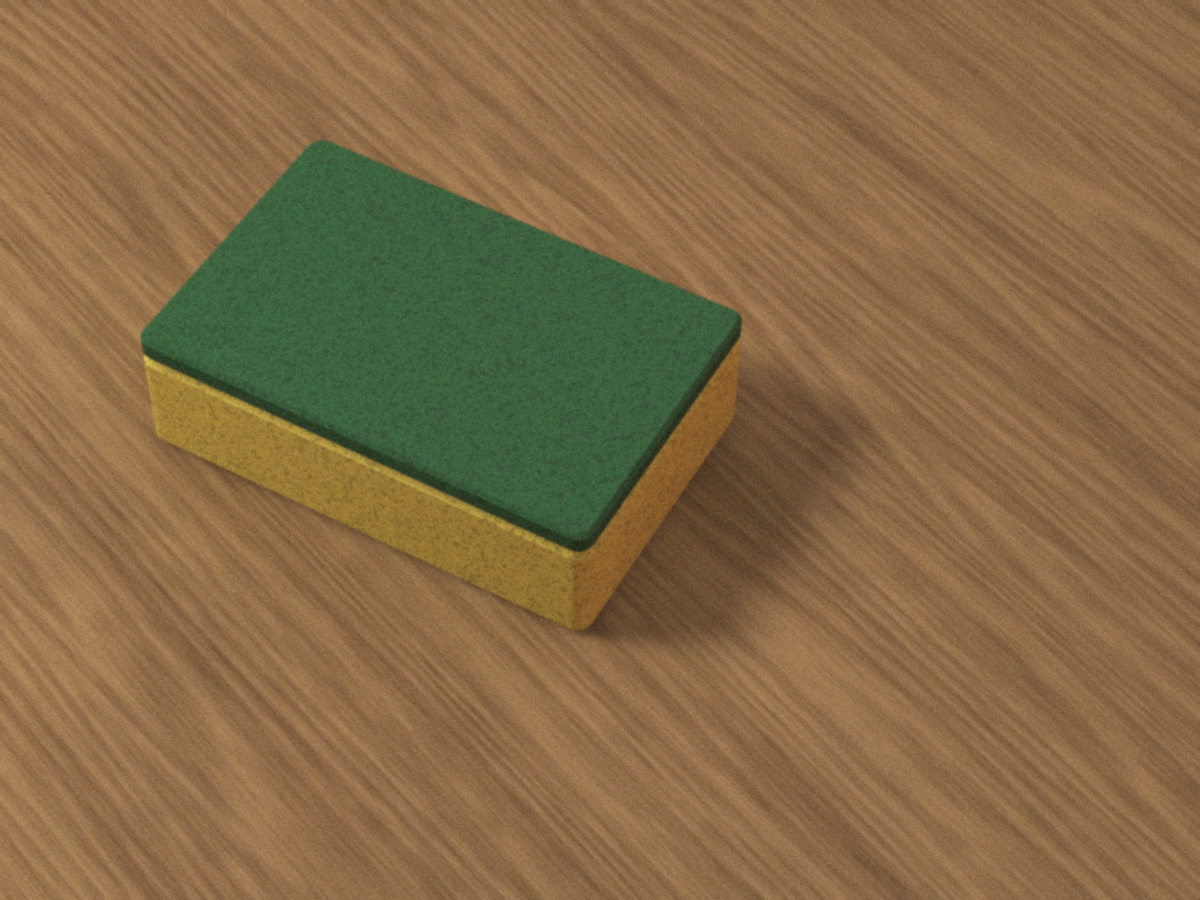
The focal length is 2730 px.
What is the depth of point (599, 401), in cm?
59.2
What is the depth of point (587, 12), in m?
0.72
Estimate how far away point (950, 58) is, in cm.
71.4
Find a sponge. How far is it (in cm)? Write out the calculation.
Location: (445, 379)
Opposite edges: (204, 261), (686, 485)
Apparent size = sqrt((686 - 204)^2 + (485 - 261)^2) = 532 px
True size ≈ 12.0 cm
Distance from the camera = focal length * true size / apparent size = 2730 * 12.0 / 532 = 61.6 cm
